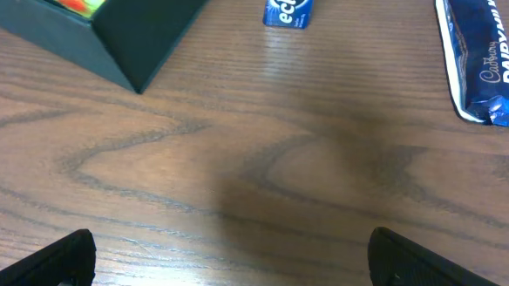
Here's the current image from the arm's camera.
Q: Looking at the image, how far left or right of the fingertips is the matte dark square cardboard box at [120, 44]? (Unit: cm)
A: Roughly 7.0 cm to the left.
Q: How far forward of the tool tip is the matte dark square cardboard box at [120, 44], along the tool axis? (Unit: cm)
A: Estimated 12.2 cm.
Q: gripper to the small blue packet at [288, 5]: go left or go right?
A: Confirmed: right.
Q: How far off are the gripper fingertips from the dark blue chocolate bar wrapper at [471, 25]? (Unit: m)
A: I'd put it at 0.253 m.
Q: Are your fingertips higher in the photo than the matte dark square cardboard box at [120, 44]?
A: No.
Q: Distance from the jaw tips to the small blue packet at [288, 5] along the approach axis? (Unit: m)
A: Estimated 0.179 m.
